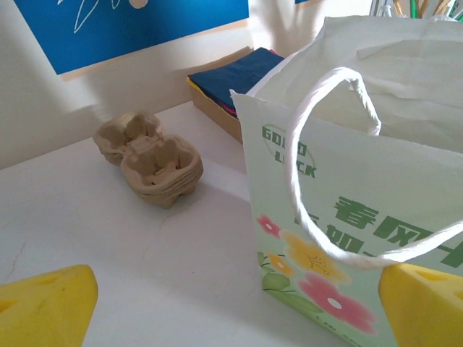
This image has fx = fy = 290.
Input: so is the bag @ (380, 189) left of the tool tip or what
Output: No
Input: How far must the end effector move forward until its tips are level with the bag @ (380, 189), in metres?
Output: Approximately 0.04 m
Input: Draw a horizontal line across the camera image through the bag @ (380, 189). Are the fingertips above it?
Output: No
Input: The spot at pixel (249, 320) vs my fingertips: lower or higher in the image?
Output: Lower
